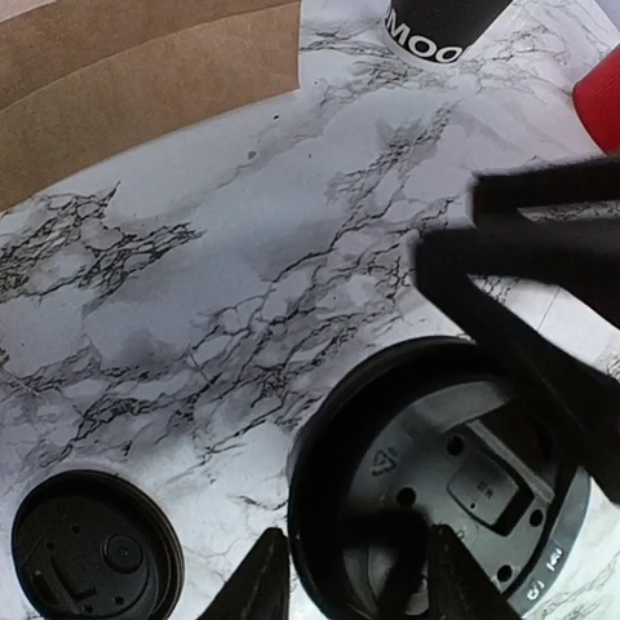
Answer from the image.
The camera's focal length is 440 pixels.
Would the fingertips move past the brown cardboard box at pixel (57, 87) with the gripper advancing 8 centimetres? Yes or no?
no
In this photo, is the gripper on the left or the right side of the brown cardboard box at pixel (57, 87)?
right
